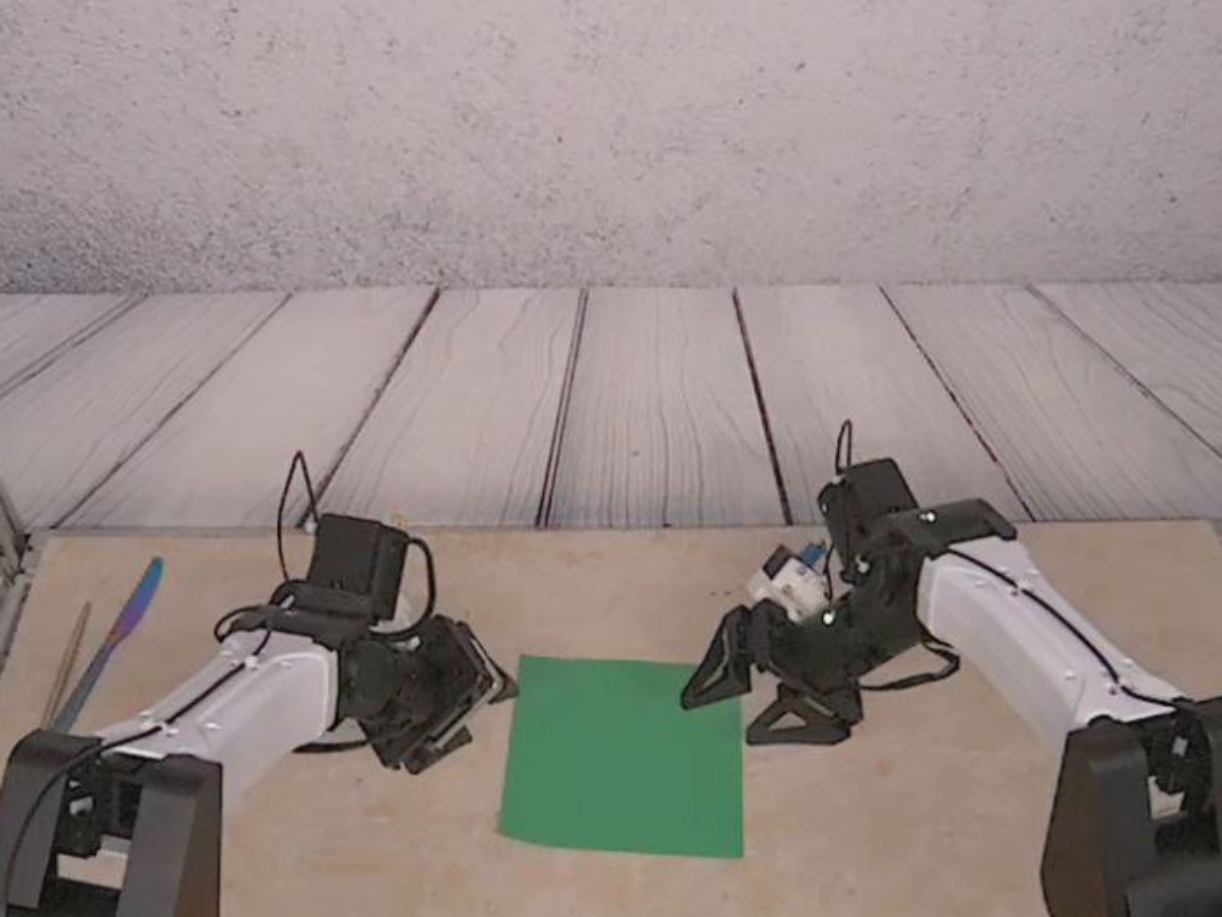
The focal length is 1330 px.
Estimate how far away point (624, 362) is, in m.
1.135
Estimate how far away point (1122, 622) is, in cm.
117.6
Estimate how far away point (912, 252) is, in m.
1.060
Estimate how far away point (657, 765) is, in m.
1.067
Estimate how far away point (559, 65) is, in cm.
94.1
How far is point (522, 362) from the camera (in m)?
1.133
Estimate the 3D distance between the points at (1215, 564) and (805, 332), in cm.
45.7
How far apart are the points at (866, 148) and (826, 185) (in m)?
0.041
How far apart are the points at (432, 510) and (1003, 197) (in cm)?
56.5
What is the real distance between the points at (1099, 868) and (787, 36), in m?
0.610
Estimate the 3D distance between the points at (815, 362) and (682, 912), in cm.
48.0
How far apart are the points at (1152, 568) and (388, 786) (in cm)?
72.3
